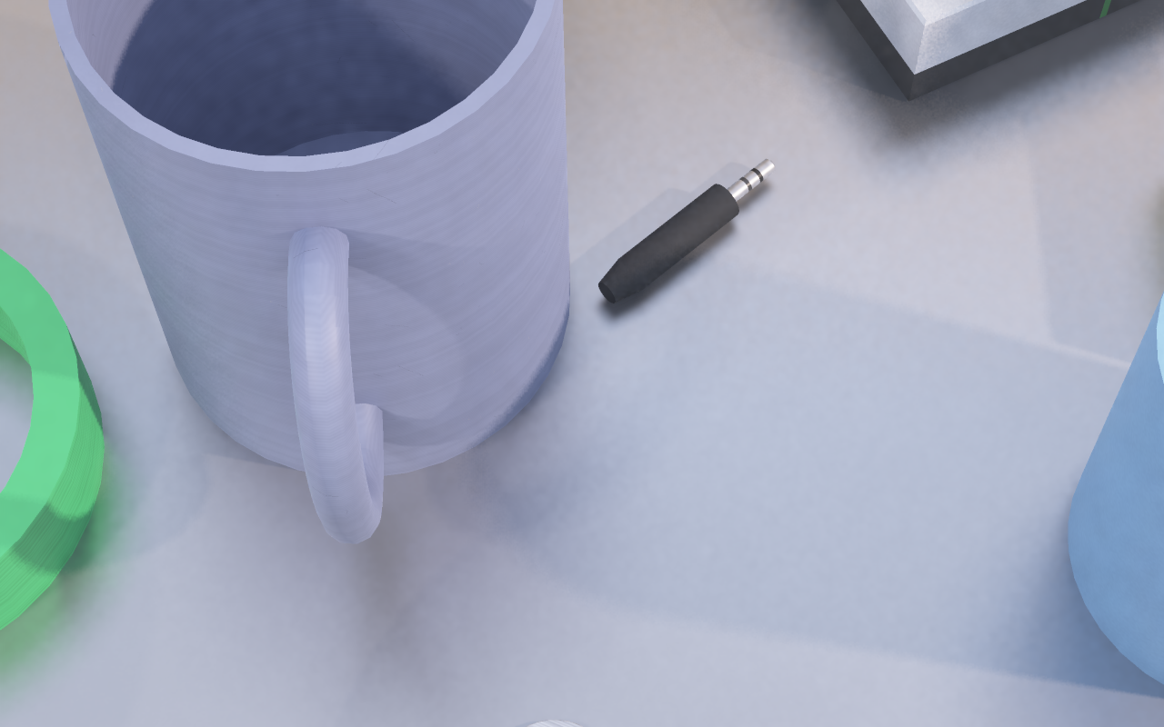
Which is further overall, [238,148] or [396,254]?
[238,148]

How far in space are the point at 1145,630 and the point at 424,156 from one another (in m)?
0.168

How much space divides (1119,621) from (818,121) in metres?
0.135

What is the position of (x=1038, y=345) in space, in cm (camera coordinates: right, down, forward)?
(9.7, -0.4, 45.6)

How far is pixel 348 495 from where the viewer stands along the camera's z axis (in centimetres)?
36.7

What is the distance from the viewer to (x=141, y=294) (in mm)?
464

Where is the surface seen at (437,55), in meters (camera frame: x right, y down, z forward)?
(-0.030, -0.065, 0.449)

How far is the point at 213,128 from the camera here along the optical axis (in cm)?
45.2

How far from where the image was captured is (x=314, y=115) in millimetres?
470

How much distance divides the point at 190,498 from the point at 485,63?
0.108 meters

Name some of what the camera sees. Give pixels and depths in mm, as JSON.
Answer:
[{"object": "mug", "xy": [370, 217], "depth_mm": 358}]

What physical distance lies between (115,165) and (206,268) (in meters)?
0.024

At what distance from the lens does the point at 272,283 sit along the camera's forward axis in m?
0.375

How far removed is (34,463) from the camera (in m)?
0.417

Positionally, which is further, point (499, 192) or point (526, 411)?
point (526, 411)

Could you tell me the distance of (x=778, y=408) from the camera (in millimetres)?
449

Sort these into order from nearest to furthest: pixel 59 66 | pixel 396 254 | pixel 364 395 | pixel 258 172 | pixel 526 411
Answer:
pixel 258 172 < pixel 396 254 < pixel 364 395 < pixel 526 411 < pixel 59 66

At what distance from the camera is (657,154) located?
480 millimetres
